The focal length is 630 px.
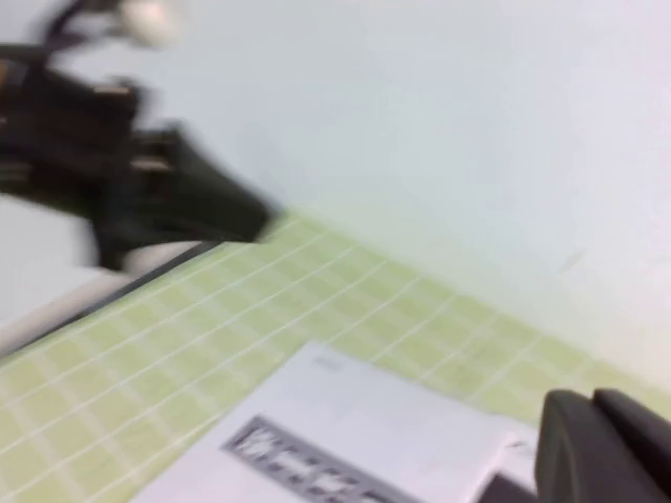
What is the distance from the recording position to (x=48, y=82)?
26.8 centimetres

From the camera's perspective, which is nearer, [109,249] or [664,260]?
[109,249]

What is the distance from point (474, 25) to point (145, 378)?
1.321 feet

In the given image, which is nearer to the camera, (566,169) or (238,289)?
(566,169)

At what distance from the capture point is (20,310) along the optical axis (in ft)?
2.16

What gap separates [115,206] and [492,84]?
341 mm

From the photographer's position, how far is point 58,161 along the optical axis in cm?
26.5

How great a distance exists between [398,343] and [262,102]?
0.33m

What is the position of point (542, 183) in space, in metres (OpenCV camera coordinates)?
(0.173, -0.068, 0.529)

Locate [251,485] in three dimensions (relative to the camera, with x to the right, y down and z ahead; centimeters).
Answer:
(-6.1, 16.2, 47.1)

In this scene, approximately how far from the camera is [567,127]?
1.600 feet

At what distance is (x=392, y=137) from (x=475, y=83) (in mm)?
116

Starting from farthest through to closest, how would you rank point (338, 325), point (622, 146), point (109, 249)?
point (338, 325) → point (622, 146) → point (109, 249)

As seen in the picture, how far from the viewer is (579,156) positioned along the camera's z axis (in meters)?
0.49

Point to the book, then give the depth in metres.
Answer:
(355, 418), 0.514 metres

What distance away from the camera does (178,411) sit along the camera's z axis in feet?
1.75

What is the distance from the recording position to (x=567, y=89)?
472 millimetres

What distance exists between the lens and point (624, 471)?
0.09 metres
